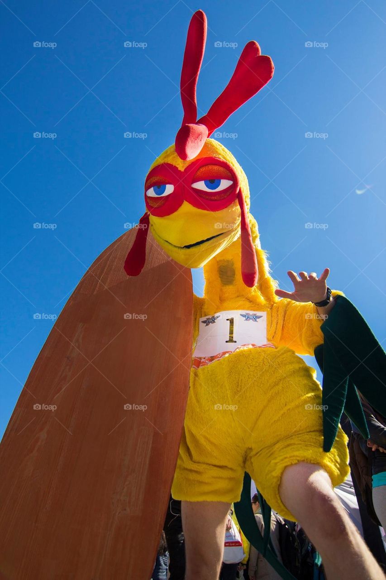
In three-dimensional space, how far apart are the green fabric strap @ (349, 369) and the white race bib @ (230, 331)? Answer in metres.

around 0.41 m

Let's figure out how wide the yellow shorts is. Answer in metres.

around 0.54 m

Measure longest side of the yellow chicken costume. Answer in metres.

around 1.67 m

How far off is the green fabric strap @ (349, 369) from whoever took this picture? Answer in metres.

around 1.34 m

